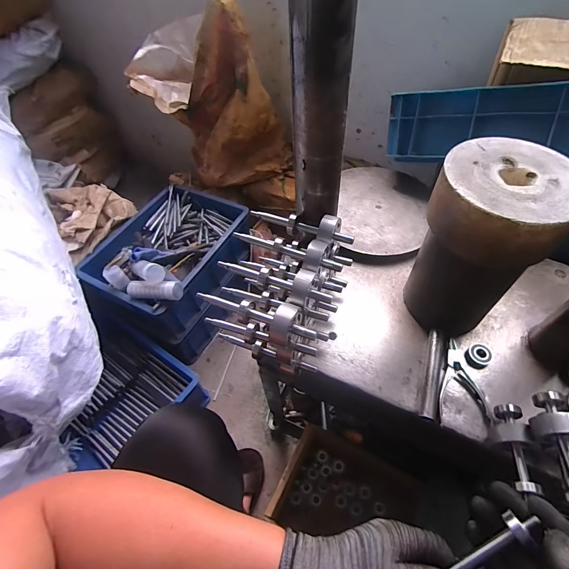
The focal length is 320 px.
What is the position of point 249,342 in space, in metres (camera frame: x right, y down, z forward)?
(-0.045, 0.078, 0.438)

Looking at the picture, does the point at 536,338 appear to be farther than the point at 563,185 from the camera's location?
Yes

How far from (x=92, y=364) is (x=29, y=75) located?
42.09 inches

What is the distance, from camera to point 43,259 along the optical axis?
69.6cm

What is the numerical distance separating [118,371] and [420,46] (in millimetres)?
1150

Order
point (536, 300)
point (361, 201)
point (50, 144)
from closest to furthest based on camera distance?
point (536, 300) < point (361, 201) < point (50, 144)

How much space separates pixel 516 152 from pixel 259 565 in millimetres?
494

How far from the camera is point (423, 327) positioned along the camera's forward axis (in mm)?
511

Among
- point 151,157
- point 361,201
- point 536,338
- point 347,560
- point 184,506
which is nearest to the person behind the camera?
point 347,560

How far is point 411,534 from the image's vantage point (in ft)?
0.96

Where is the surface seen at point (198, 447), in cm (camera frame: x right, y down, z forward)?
(-9.8, 18.9, 37.9)

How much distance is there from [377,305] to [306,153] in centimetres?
28.0

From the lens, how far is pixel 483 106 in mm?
557

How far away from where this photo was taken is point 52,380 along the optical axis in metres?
0.60

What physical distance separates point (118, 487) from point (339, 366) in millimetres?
307

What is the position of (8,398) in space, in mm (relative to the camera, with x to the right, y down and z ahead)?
(-438, 183, 539)

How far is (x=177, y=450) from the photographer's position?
0.37 m

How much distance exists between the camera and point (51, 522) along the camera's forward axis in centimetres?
28.6

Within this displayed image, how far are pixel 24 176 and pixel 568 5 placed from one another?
4.034 feet

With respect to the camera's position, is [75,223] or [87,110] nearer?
[75,223]

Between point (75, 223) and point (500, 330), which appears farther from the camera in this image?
point (75, 223)

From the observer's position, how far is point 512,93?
1.739 ft

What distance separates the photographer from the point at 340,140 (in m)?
0.40
